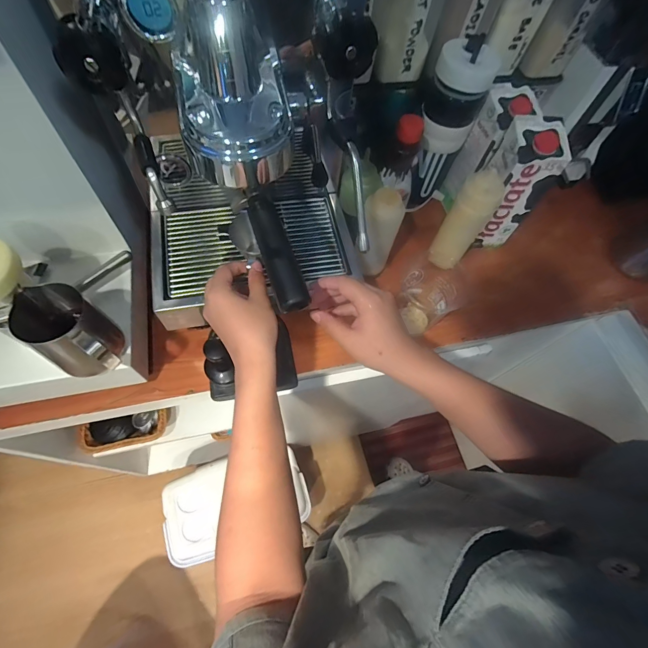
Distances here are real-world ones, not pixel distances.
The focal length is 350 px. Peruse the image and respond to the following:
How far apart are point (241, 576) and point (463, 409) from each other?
0.882 ft

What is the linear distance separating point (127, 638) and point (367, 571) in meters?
1.227

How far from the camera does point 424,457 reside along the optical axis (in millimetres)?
1300

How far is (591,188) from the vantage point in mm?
754

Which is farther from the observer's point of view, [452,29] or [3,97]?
[452,29]

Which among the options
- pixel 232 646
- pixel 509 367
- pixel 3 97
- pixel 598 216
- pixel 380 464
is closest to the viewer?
pixel 232 646

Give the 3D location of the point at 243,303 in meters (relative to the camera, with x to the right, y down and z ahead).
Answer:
(-0.088, -0.021, 0.374)

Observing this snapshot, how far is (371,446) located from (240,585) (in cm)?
113.4

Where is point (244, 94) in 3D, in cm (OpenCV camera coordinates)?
(-7.5, -21.3, 33.5)

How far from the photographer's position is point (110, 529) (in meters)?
1.178

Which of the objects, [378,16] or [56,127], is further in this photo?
[378,16]

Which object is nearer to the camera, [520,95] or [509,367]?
[520,95]

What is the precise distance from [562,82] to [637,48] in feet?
0.340

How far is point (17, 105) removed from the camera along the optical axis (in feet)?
1.065

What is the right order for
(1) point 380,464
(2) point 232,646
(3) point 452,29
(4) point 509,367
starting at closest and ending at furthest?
(2) point 232,646
(3) point 452,29
(4) point 509,367
(1) point 380,464

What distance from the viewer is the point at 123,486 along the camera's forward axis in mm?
1238

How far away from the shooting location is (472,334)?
591mm

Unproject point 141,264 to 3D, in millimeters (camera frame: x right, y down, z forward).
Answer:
(-274, -86, 518)

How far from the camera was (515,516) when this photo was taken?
26.8cm

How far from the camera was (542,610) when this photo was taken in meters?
0.156

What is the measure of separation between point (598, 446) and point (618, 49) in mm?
647

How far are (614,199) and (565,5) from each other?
1.300 ft

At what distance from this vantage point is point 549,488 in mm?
276
